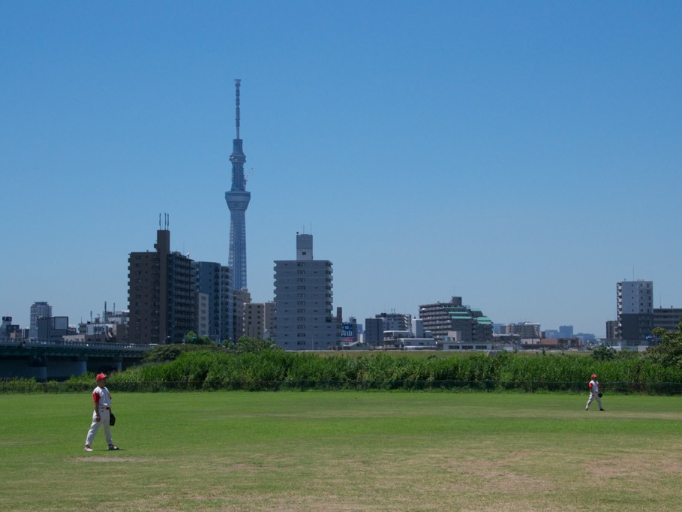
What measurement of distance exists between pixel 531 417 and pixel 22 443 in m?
23.9

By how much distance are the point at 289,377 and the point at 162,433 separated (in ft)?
146

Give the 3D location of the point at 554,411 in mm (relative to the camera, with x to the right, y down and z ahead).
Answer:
(11697, 8521, 45911)

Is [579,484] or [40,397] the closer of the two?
[579,484]

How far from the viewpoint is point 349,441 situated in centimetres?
2942

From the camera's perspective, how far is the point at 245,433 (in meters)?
32.7

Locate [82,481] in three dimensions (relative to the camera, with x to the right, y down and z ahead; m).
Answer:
(-6.20, 5.40, 20.11)

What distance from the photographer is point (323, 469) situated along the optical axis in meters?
22.4

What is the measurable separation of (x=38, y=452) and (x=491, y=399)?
38.1m

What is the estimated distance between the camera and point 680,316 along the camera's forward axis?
7826cm

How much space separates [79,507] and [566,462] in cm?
1359

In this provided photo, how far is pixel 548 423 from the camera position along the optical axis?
37191 millimetres

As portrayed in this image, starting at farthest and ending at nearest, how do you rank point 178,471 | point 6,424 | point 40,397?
point 40,397 → point 6,424 → point 178,471

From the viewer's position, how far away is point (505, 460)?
24345 millimetres

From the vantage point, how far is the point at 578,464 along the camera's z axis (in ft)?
77.0

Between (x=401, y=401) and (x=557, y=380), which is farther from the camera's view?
(x=557, y=380)

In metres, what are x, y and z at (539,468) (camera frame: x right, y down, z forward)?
(5.37, 5.74, 22.74)

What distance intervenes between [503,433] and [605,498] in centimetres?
1454

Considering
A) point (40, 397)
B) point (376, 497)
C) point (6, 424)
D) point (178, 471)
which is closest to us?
point (376, 497)

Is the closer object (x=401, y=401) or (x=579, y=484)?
(x=579, y=484)

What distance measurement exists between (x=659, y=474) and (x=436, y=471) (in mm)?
5763

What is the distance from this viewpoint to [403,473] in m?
21.8

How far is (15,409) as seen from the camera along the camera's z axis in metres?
50.5
